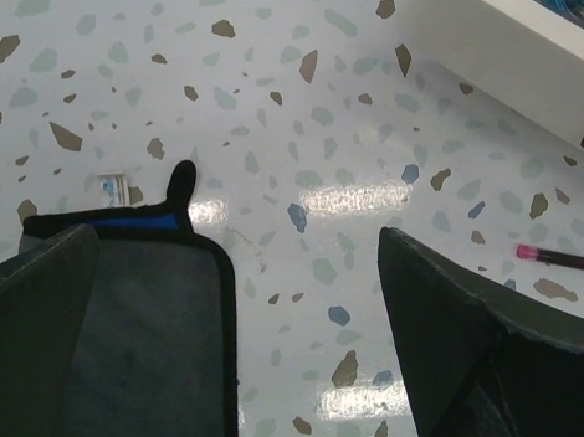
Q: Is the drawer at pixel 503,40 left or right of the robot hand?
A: right
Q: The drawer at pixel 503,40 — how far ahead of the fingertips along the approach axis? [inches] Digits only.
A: 4.9
